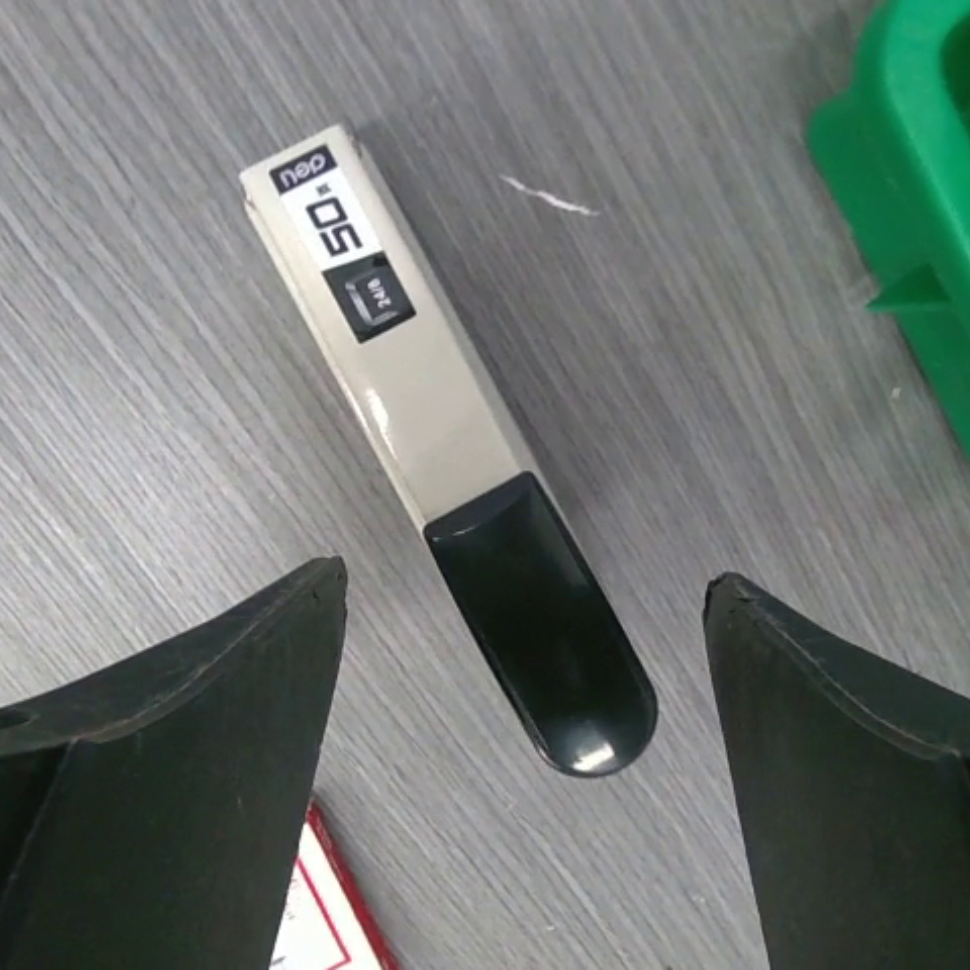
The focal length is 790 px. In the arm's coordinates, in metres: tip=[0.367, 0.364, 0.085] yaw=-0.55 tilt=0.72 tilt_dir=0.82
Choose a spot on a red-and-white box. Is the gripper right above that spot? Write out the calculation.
Red-and-white box: pixel (328, 930)
Where the gripper would land: (517, 570)
Offset right in the image ≈ -0.045 m
Offset up in the image ≈ -0.117 m
Image right, in the arm's axes = (cos(yaw), sin(yaw)) = (cos(-0.55), sin(-0.55)) = (0.853, -0.523)
Image up, in the arm's axes = (-sin(yaw), cos(yaw)) = (0.523, 0.853)
Move = offset right · image right + offset up · image up = -0.045 · (0.853, -0.523) + (-0.117) · (0.523, 0.853) = (-0.100, -0.076) m
Goal = tip + move = (0.367, 0.364) + (-0.100, -0.076) = (0.267, 0.288) m
Length of the move = √((-0.100)² + (-0.076)²) = 0.126 m
Lined up (within 0.02 m)? 0.126 ≥ 0.02, so no
